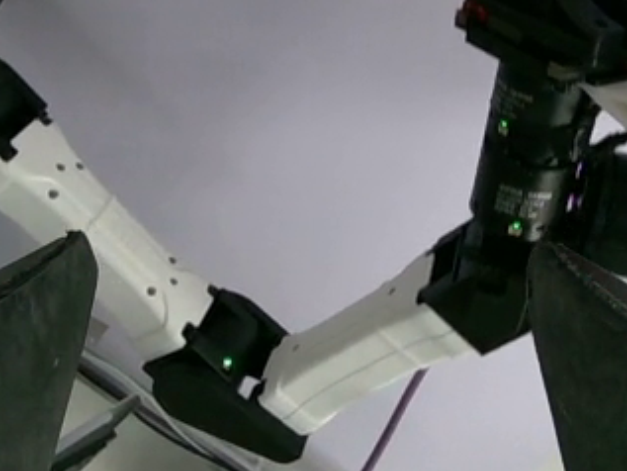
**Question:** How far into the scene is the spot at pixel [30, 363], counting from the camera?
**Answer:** 0.122 metres

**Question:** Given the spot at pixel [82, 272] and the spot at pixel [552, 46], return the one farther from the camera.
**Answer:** the spot at pixel [552, 46]

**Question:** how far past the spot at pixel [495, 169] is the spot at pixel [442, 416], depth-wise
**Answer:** 0.569 metres

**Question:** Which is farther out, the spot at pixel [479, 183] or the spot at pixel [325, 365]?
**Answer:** the spot at pixel [325, 365]

